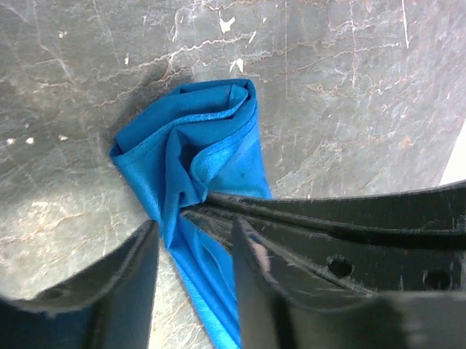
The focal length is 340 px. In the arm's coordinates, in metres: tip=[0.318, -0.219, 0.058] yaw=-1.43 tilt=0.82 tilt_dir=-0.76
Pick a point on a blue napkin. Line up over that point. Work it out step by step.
Blue napkin: at (186, 153)
Spot straight below the gripper: (144, 196)
Offset right in the picture: about 0.018 m
Offset up in the picture: about 0.022 m
Picture right, in the arm's axes = (cos(yaw), sin(yaw)) = (cos(-1.43), sin(-1.43)) = (0.140, -0.990)
Picture up, in the arm's axes = (-sin(yaw), cos(yaw)) = (0.990, 0.140)
Move = offset right * picture right + offset up * picture up = 0.018 * (0.140, -0.990) + 0.022 * (0.990, 0.140) = (0.024, -0.015) m
Goal = tip + move = (0.318, -0.219) + (0.024, -0.015) = (0.342, -0.234) m
Distance to move = sqrt(0.024^2 + (-0.015)^2) = 0.028 m
Lined up before moving (within 0.02 m)? 0.028 >= 0.02, so no
